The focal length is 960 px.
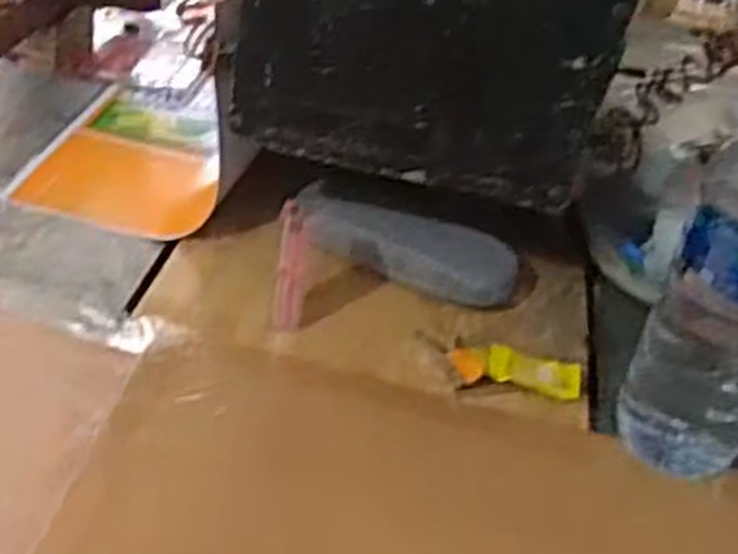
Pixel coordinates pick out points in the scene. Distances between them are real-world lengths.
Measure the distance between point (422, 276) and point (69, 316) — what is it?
0.226 meters

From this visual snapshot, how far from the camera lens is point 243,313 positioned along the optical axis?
609 mm

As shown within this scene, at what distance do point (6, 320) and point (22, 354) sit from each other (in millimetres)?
34

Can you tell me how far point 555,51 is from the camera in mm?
501

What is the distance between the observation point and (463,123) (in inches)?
20.70

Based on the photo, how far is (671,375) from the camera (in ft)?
1.730

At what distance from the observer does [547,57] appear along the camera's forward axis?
504 mm

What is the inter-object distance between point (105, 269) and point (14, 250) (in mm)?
62

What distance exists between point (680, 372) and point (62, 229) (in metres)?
0.393

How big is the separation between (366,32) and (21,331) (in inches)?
10.38

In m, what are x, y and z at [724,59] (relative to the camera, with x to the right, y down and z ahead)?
(0.207, -0.129, 0.583)

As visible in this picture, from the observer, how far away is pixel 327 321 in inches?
24.37

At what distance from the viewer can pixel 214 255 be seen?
64.7cm

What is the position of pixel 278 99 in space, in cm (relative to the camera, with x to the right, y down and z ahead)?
(-5.2, -10.1, 53.4)

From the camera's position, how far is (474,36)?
0.500 meters

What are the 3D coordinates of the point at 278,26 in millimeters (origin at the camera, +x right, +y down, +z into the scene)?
(-50, -137, 510)

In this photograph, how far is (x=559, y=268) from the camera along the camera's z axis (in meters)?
0.696

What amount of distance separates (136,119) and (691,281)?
467 mm
